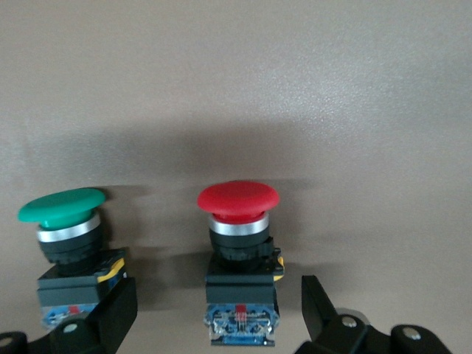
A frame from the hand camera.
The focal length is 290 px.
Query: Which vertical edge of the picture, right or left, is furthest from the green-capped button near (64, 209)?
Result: right
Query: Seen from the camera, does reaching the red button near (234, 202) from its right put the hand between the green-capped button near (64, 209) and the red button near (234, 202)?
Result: no
